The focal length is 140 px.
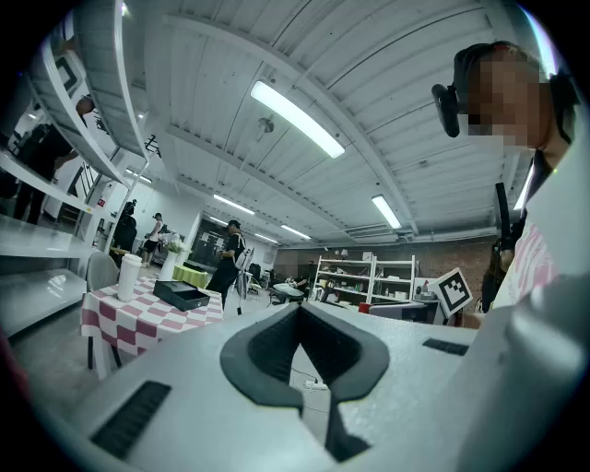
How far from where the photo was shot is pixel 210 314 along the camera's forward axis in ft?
2.05

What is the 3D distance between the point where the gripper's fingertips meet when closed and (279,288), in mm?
3192

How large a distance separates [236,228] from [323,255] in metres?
3.48

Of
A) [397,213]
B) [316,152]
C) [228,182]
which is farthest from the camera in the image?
[228,182]

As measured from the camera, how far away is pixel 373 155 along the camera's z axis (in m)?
1.53

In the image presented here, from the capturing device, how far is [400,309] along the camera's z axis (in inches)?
7.37

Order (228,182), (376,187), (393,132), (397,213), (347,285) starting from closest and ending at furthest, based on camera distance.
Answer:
(393,132) < (376,187) < (397,213) < (228,182) < (347,285)

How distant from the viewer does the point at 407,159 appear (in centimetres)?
155.7

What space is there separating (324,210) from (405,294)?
284.5 cm

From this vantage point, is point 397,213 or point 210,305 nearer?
point 210,305

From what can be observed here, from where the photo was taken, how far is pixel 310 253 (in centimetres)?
522.1

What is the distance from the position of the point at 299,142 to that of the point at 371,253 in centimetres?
324.4

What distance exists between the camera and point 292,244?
5399 millimetres

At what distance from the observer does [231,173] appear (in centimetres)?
299.6

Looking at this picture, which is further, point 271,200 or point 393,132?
point 271,200

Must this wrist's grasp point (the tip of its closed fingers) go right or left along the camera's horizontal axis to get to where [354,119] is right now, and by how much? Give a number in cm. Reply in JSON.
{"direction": "right", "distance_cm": 67.5}

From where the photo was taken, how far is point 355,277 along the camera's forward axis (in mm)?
3739

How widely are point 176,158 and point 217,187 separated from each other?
1.42 meters

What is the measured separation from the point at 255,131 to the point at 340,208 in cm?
252.8

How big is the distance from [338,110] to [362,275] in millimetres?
3815

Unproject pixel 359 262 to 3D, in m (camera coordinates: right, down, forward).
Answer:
(1.758, 0.789, 3.666)

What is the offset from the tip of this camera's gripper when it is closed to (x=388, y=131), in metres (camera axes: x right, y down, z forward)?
(1.140, -1.336, 1.198)

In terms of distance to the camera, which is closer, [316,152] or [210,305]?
[210,305]

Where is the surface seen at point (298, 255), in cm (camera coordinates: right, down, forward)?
(7.6, 84.2, 535.4)

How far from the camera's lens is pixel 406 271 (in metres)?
2.97

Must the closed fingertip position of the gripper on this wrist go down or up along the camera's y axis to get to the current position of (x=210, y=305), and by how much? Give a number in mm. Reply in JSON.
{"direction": "down", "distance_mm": 405}

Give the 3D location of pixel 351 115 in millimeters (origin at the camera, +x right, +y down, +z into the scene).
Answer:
(645, -1383, 1267)
